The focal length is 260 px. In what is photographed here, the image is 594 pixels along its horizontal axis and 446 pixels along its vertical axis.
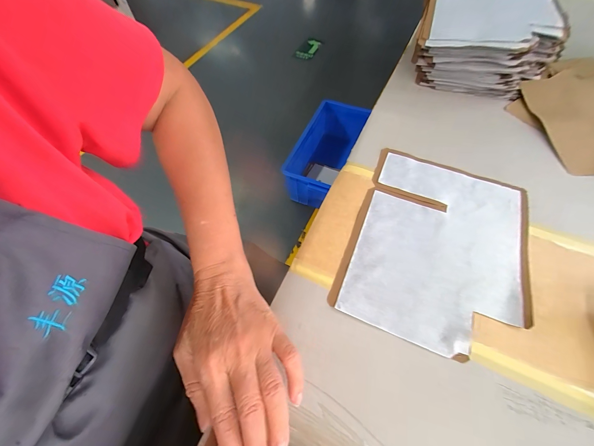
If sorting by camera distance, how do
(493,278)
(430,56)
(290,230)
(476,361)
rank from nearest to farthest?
(476,361) < (493,278) < (430,56) < (290,230)

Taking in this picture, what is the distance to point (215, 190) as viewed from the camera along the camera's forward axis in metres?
0.28

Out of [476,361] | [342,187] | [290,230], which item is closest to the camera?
[476,361]

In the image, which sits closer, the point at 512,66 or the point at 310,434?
the point at 310,434

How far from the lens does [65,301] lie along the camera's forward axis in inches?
6.50

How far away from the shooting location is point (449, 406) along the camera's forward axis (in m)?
0.23

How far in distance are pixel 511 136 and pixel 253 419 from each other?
0.56m

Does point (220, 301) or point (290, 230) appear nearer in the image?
point (220, 301)

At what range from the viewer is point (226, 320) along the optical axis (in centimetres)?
22.5

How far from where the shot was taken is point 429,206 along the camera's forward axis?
13.27 inches

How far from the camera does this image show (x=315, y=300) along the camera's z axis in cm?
28.0

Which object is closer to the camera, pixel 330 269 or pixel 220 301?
pixel 220 301

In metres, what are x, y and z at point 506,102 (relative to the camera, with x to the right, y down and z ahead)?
(0.346, -0.199, 0.434)

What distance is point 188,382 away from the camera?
8.60 inches

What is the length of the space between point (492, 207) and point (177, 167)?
38.0 centimetres

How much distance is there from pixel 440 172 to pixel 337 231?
0.17 meters

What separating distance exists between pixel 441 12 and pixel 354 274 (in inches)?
21.96

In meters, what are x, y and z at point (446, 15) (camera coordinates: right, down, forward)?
(0.298, -0.413, 0.523)

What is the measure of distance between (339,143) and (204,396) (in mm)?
1424

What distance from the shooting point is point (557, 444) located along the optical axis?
0.22m

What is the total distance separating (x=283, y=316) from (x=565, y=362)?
10.63 inches

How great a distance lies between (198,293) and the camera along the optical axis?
0.813ft

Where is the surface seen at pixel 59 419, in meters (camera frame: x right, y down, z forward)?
(-0.177, 0.146, 0.196)
